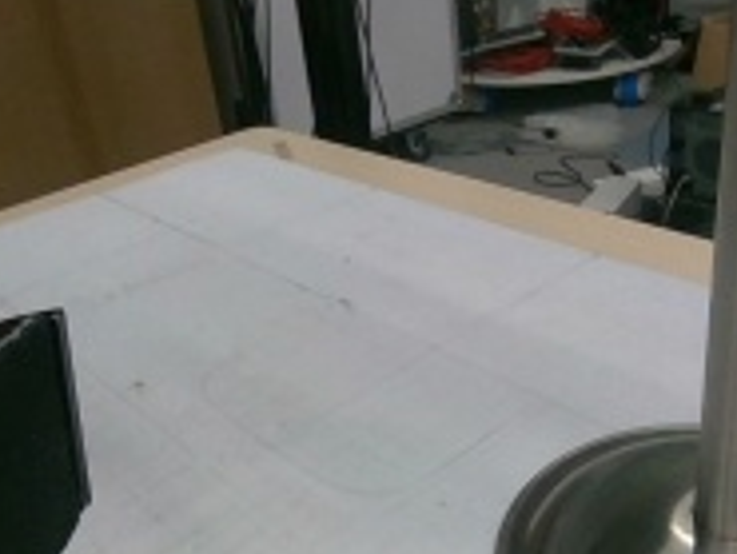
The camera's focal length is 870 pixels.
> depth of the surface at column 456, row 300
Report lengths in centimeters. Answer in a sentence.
In this image, the depth of the surface at column 456, row 300 is roughly 46.5 centimeters.
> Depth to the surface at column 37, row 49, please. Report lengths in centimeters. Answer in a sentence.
From where the picture was taken, the surface at column 37, row 49 is about 178.2 centimeters away.
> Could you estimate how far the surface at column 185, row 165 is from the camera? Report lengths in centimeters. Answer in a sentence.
From the lens, the surface at column 185, row 165 is about 76.1 centimeters away.
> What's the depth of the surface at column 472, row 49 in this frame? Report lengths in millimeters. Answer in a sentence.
From the viewpoint of this photo, the surface at column 472, row 49 is 3275 millimeters away.
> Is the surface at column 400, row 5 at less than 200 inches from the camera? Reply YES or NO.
YES
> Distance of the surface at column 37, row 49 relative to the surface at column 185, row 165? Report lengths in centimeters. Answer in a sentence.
In the real scene, the surface at column 185, row 165 and the surface at column 37, row 49 are separated by 119.6 centimeters, point to point.
